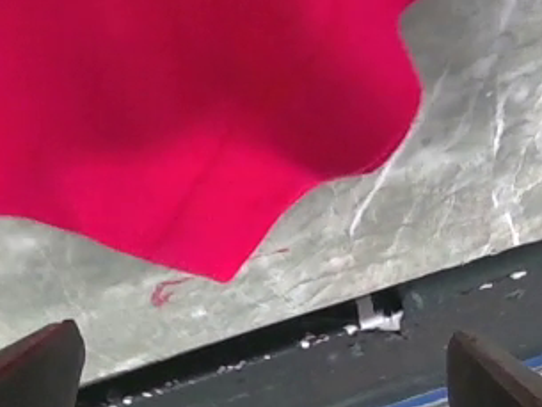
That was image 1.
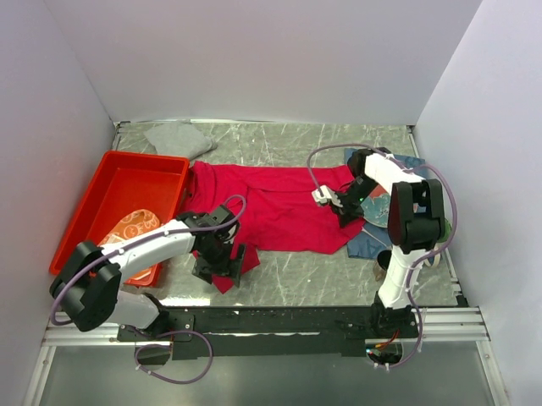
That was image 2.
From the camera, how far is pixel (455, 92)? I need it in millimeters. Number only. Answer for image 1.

162

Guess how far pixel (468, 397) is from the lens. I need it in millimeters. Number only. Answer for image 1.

127

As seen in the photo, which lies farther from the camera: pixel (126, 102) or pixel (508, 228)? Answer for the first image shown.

pixel (508, 228)

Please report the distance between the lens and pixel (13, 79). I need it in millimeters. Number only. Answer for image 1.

132

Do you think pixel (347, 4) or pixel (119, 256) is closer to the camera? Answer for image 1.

pixel (347, 4)

